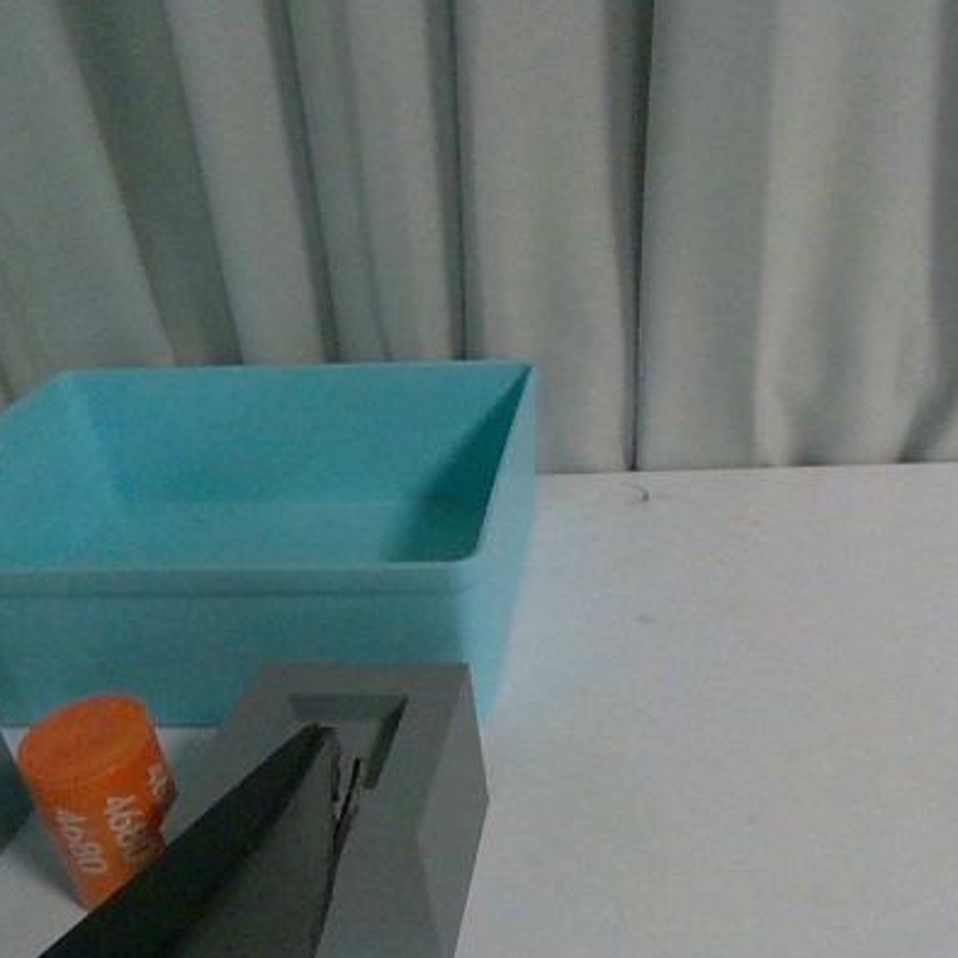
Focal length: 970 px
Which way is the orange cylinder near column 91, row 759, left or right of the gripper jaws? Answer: left
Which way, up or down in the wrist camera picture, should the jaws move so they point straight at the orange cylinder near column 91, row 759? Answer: down
